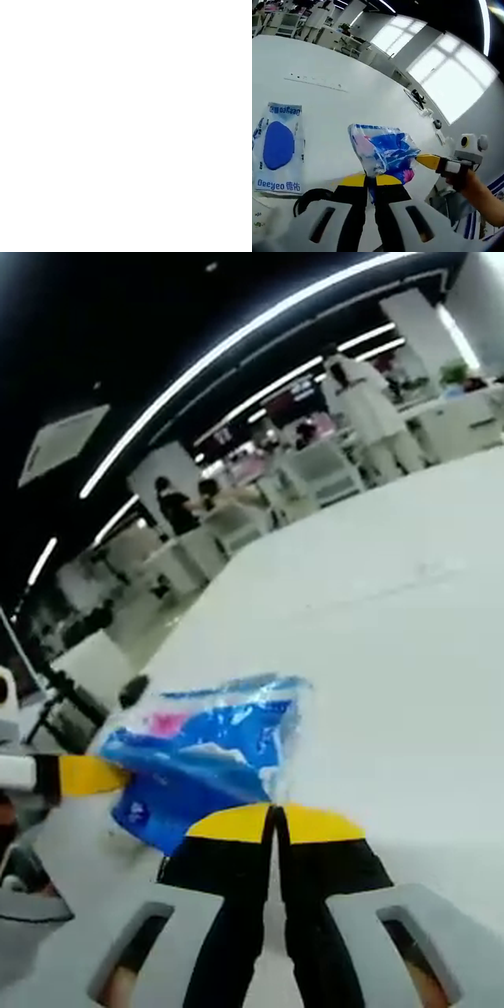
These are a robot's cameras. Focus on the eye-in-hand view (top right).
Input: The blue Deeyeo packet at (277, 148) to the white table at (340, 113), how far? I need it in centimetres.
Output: Approximately 24.4 centimetres
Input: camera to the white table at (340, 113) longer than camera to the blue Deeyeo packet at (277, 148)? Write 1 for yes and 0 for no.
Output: 1
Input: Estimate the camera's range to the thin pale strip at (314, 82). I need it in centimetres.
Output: Approximately 36.4 centimetres
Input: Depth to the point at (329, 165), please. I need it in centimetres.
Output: Approximately 23.3 centimetres
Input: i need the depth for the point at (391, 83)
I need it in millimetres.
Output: Approximately 1182 millimetres
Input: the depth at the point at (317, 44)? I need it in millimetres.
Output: Approximately 1954 millimetres
